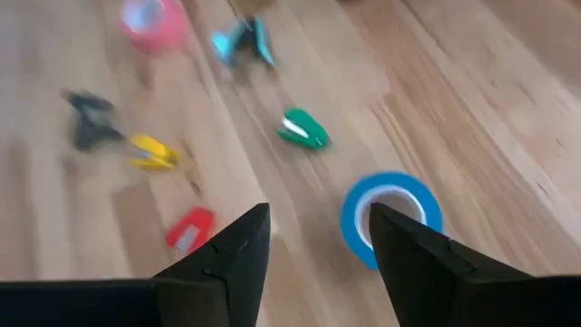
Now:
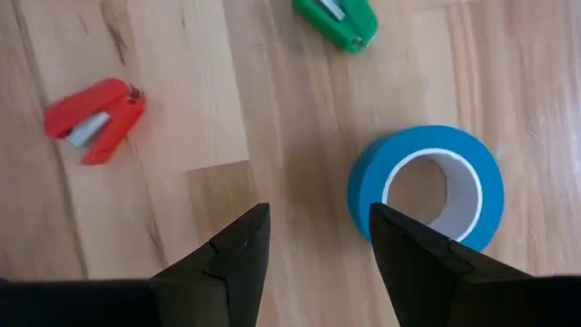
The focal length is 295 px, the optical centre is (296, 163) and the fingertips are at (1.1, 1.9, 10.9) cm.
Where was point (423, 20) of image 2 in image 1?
[359, 119]
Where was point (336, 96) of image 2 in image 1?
[321, 178]
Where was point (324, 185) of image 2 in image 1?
[330, 234]
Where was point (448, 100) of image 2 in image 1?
[393, 158]
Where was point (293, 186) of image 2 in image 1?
[309, 239]
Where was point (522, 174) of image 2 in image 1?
[459, 195]
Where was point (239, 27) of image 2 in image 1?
[256, 159]
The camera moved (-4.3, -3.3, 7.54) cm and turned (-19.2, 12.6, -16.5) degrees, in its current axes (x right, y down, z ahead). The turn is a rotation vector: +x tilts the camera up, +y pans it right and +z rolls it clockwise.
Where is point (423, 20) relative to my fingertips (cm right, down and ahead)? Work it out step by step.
In image 1: (359, 119)
Lens distortion: small
With the camera's turn undone = (359, 119) rotated by (19.2, -12.6, 16.5) degrees = (322, 25)
Shift in x = 322 - 423 = -101 px
Pixels from centre = 322 - 296 = 26 px
Depth = (focal length * move right - pixels from centre * move ahead) / shift = (295 * (-4.3) - 26 * 7.54) / (-101) = (-1268.5 - 196.04) / (-101) = -1464.54 / (-101) = 14.5 cm
Right of the camera = (x - centre x) * depth / focal length = (423 - 296) * 14.5 / 295 = 6.2 cm
Down from the camera = (y - centre y) * depth / focal length = (20 - 163) * 14.5 / 295 = -7.0 cm
Offset = (right, down, depth) - fingertips = (6.2, -7.0, 14.5) - (1.1, 1.9, 10.9) = (5.1, -8.9, 3.6) cm
Would closing now pinch that exact spot? no
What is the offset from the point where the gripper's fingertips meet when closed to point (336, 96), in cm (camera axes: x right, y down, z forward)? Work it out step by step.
In image 1: (321, 178)
Lens distortion: small
With the camera's turn undone = (321, 178) rotated by (19.2, -12.6, 16.5) degrees = (265, 75)
Shift in x = 265 - 336 = -71 px
Pixels from centre = 265 - 296 = -31 px
Depth = (focal length * move right - pixels from centre * move ahead) / shift = (295 * (-4.3) - (-31) * 7.54) / (-71) = (-1268.5 - (-233.74)) / (-71) = -1034.76 / (-71) = 14.6 cm
Right of the camera = (x - centre x) * depth / focal length = (336 - 296) * 14.6 / 295 = 2.0 cm
Down from the camera = (y - centre y) * depth / focal length = (96 - 163) * 14.6 / 295 = -3.3 cm
Offset = (right, down, depth) - fingertips = (2.0, -3.3, 14.6) - (1.1, 1.9, 10.9) = (0.9, -5.2, 3.7) cm
Would closing now pinch that exact spot? no
